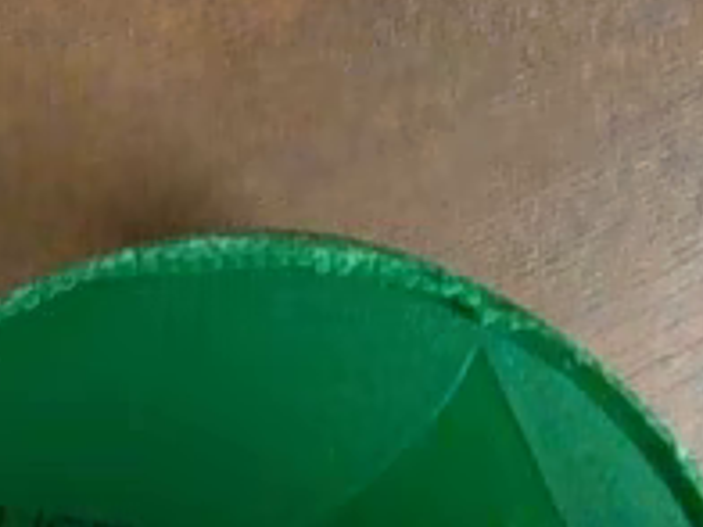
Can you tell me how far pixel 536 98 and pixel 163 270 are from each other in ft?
0.399

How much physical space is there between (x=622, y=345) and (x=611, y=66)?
44 mm

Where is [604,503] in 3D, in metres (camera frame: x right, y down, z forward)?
(0.016, 0.015, 0.076)

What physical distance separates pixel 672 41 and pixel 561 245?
3.7 centimetres

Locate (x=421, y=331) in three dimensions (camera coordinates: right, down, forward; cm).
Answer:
(0.4, 0.4, 7.5)

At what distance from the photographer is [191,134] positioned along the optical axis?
0.178 m

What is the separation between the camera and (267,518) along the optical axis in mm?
75

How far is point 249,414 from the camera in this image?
74 millimetres

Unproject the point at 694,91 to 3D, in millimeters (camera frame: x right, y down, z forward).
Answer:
(54, -28, 189)

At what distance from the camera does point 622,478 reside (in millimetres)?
76

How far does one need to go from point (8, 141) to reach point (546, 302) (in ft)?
0.286

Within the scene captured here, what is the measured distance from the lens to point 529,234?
186 mm

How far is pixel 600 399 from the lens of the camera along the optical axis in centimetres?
7.6

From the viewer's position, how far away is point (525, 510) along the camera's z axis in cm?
7.6

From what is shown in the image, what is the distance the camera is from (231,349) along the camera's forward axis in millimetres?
74

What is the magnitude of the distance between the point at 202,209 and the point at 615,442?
0.364ft

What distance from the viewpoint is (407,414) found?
0.247 feet
